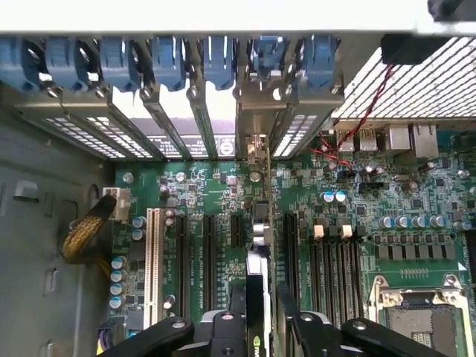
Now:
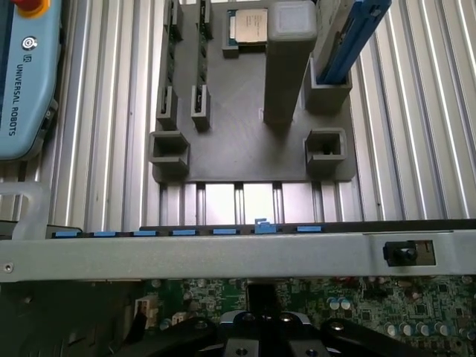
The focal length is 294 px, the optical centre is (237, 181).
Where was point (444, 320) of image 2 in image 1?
[439, 214]
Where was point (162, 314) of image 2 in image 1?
[135, 212]
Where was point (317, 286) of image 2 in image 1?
[310, 181]
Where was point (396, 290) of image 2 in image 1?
[393, 185]
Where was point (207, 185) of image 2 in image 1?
hidden
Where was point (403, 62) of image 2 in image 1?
out of view
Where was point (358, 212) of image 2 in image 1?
hidden
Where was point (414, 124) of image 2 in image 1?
hidden
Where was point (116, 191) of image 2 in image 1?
hidden
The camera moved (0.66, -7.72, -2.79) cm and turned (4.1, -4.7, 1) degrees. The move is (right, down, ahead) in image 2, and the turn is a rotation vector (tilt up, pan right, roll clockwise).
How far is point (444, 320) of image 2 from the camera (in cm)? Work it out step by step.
Same point in image 1: (439, 214)
Lens distortion: small
Corrected for the turn = (439, 214) rotated by (-4.1, 4.7, -1) degrees = (480, 234)
Parallax in y = 234 − 320 = -86 px
Pixels from centre = 234 − 181 = 53 px
Depth = (focal length × move down − pixels from centre × move ahead) / parallax = (294 × (-7.72) − 53 × (-2.79)) / (-86) = (-2269.68 − (-147.87)) / (-86) = -2121.81 / (-86) = 24.7 cm
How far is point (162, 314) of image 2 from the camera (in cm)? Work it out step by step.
Same point in image 1: (135, 212)
Lens distortion: small
Corrected for the turn = (135, 212) rotated by (-4.1, 4.7, -1) degrees = (161, 234)
Parallax in y = 234 − 314 = -80 px
Pixels from centre = 234 − 181 = 53 px
Depth = (focal length × move down − pixels from centre × move ahead) / parallax = (294 × (-7.72) − 53 × (-2.79)) / (-80) = (-2269.68 − (-147.87)) / (-80) = -2121.81 / (-80) = 26.5 cm
